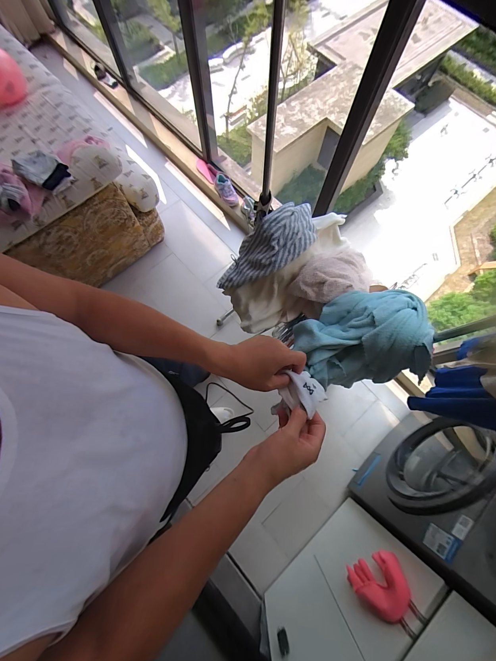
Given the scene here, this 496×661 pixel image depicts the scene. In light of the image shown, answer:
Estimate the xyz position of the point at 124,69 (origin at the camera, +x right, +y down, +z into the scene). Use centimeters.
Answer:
(-85.5, -180.0, 177.6)

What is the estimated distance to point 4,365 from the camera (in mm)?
190

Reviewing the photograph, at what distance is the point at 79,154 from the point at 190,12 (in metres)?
0.91

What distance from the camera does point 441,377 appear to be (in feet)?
2.44

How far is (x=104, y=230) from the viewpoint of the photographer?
1.22 meters

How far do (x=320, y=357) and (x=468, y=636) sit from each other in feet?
2.25

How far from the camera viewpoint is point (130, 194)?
125.5 cm

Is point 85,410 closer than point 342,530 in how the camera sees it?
Yes

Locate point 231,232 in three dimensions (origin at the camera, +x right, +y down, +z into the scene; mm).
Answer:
(-111, -646, 1695)

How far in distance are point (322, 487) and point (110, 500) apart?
1.36 m

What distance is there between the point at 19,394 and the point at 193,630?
168.3cm

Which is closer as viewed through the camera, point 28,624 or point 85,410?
point 28,624

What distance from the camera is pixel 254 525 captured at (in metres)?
1.26

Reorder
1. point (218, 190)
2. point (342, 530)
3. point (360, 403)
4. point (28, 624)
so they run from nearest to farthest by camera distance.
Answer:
point (28, 624)
point (342, 530)
point (360, 403)
point (218, 190)

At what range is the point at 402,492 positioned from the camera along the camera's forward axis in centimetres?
89.8

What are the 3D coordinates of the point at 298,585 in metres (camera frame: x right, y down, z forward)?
(0.211, 1.070, 1.081)

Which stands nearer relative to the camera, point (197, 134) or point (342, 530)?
point (342, 530)

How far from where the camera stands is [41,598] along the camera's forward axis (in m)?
0.17

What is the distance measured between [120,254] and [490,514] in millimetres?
1943

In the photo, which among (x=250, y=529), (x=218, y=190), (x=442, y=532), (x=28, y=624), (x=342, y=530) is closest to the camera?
(x=28, y=624)

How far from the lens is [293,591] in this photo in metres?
1.07

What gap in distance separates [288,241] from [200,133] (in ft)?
4.29

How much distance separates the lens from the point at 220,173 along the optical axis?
161.3 centimetres
